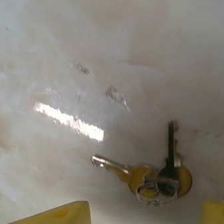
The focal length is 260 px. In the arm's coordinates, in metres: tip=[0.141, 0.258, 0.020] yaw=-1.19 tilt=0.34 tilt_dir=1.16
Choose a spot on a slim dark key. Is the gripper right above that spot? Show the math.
Slim dark key: pixel (170, 142)
Going straight down, the gripper lands at: (152, 195)
Error right in the image ≈ 0.007 m
Error up in the image ≈ 0.023 m
Image right, in the arm's axes = (cos(yaw), sin(yaw)) = (cos(-1.19), sin(-1.19)) = (0.372, -0.928)
Image up, in the arm's axes = (-sin(yaw), cos(yaw)) = (0.928, 0.372)
Move = error right * image right + error up * image up = 0.007 * (0.372, -0.928) + 0.023 * (0.928, 0.372) = (0.024, 0.002) m
Goal = tip + move = (0.141, 0.258) + (0.024, 0.002) = (0.165, 0.260) m
Length of the move = sqrt(0.024^2 + 0.002^2) = 0.024 m
Lined up (within 0.02 m)? 0.024 >= 0.02, so no
